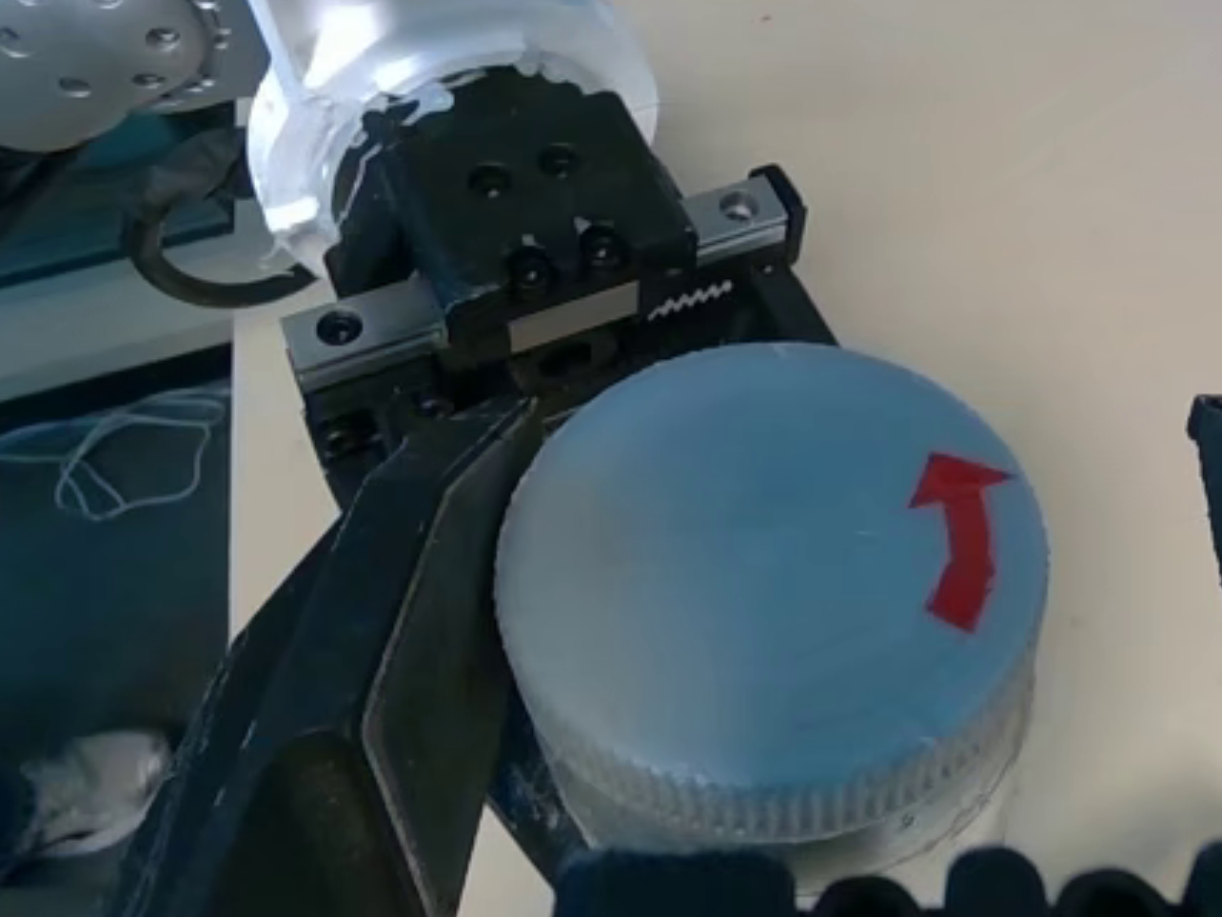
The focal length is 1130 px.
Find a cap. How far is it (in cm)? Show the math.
Pixel: (775, 575)
Endpoints: (494, 572), (1039, 632)
Apparent size = sqrt((1039 - 494)^2 + (632 - 572)^2) = 548 px
True size: about 4.6 cm
Distance from the camera = focal length * true size / apparent size = 1130 * 4.6 / 548 = 9.5 cm
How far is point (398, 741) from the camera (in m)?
0.080
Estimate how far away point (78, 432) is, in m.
1.215
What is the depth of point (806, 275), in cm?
41.4
